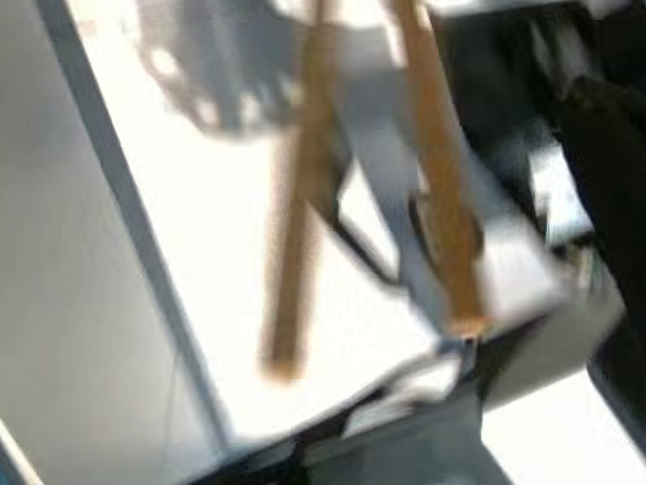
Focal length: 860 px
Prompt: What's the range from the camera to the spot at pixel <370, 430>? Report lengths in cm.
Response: 43.5 cm

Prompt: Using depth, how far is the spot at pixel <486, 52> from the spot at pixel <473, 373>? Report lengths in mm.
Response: 267 mm

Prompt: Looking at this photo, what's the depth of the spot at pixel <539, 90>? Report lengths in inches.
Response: 24.6 in

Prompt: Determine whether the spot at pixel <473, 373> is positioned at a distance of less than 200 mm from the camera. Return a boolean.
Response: false

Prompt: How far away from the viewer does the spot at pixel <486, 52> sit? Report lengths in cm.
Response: 60.7 cm

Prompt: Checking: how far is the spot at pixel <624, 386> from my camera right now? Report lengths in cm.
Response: 39.3 cm

